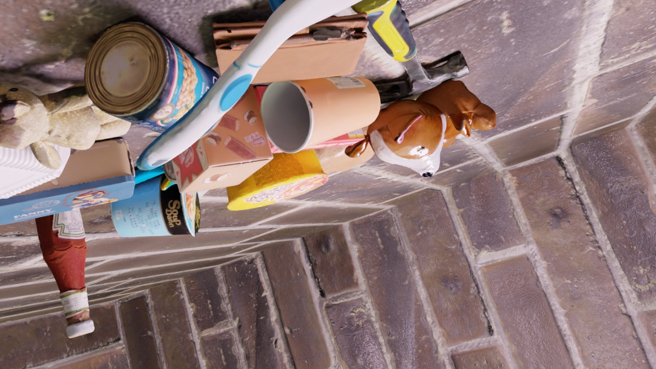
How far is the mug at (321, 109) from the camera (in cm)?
60.7
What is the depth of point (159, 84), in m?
0.426
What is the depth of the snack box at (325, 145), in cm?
67.3
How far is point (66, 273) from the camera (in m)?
0.711
